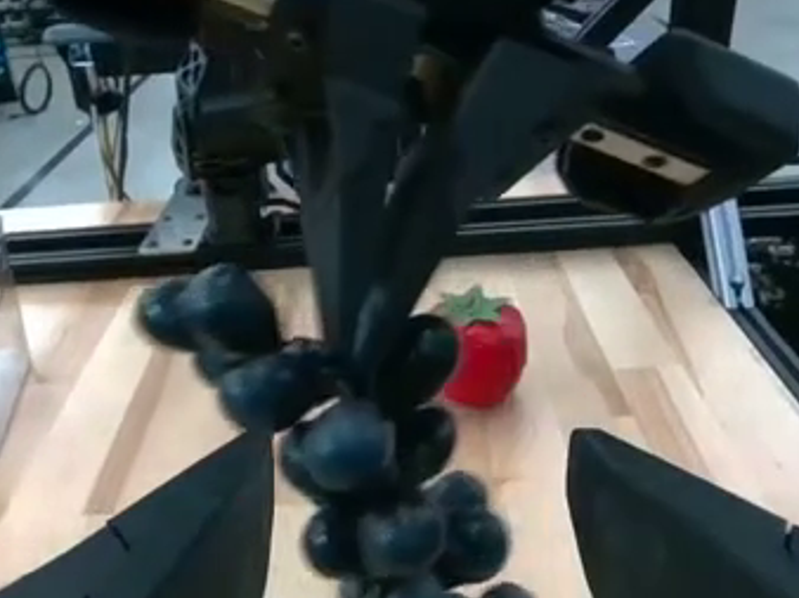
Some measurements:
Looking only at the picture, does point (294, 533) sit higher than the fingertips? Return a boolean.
False.

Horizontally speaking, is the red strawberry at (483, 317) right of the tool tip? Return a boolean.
True

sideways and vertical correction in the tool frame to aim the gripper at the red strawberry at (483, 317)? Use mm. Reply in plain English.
Move the gripper 61 millimetres right and 91 millimetres down.

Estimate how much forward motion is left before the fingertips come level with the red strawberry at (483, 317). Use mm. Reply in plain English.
Around 316 millimetres forward.

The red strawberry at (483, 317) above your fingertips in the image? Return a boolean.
True.

